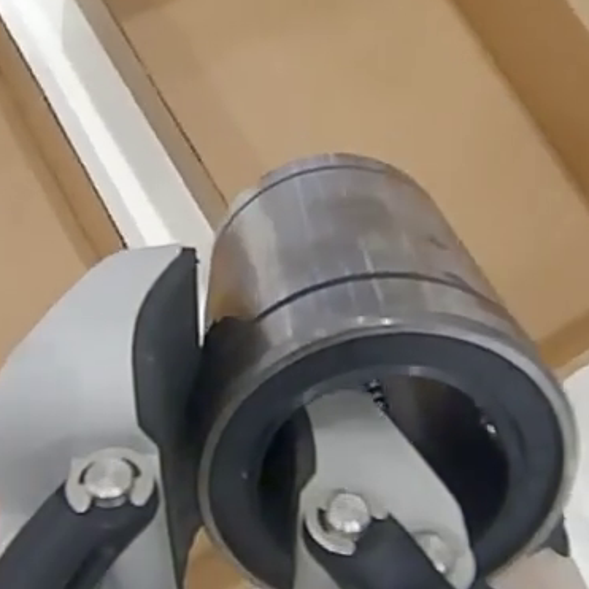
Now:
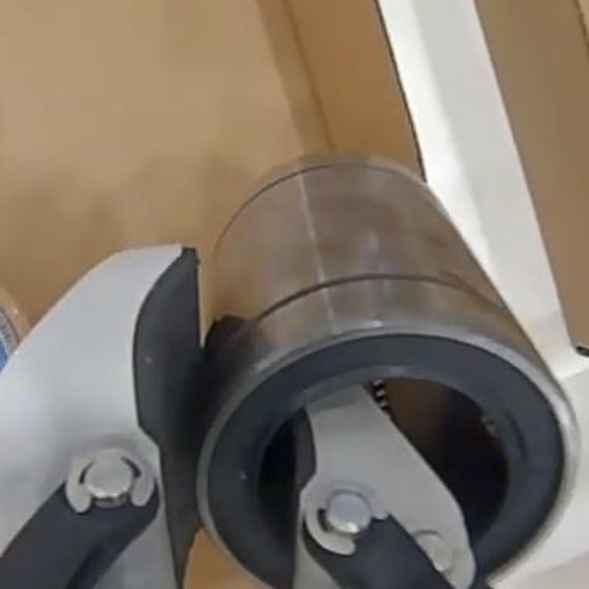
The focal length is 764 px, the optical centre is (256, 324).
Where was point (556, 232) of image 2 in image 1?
hidden
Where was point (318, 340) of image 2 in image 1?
moved
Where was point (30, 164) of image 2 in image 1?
out of view
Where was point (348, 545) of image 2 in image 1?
on the gripper
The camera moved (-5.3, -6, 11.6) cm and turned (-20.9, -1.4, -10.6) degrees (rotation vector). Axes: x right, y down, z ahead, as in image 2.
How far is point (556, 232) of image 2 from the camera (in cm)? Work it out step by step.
In image 1: hidden, so can't triangulate
Estimated depth ≈ 24.9 cm
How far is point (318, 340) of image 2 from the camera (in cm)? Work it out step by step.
In image 1: it moved, so can't triangulate
Estimated depth ≈ 10.6 cm
